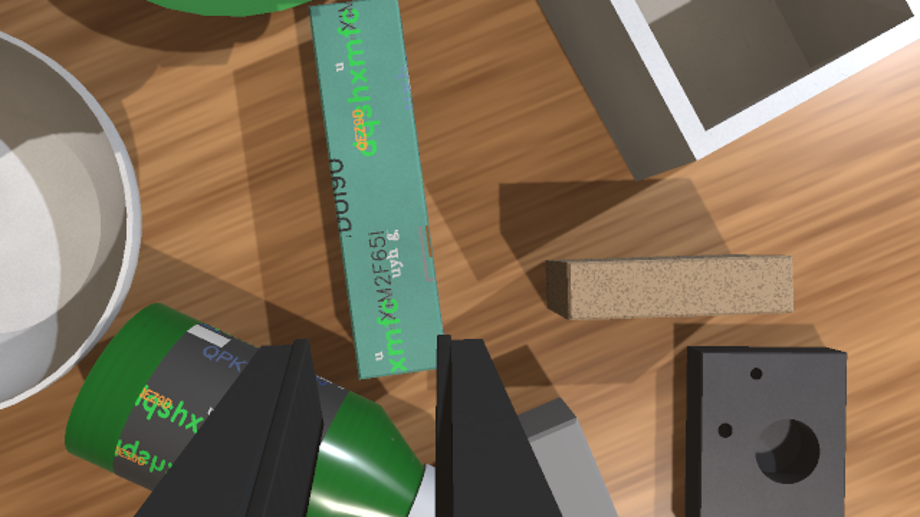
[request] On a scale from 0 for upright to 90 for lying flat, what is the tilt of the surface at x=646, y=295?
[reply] ~90°.
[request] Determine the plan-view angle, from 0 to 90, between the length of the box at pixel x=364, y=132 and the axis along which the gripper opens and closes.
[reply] ~84°.
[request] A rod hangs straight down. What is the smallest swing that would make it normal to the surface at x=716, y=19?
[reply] ~0°.
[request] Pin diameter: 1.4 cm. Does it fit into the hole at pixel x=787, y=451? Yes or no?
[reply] Yes.
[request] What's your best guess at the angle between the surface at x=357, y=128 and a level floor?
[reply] ~0°.
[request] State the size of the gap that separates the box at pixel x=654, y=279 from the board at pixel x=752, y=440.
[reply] ~1.5 cm.
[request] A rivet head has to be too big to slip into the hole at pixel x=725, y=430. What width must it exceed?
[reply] ~0.5 cm.
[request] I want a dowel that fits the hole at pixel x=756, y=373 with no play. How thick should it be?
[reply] ~0.4 cm.
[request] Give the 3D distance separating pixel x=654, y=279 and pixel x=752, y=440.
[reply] ~7.6 cm.
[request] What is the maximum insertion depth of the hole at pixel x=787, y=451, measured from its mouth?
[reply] ~1.2 cm.
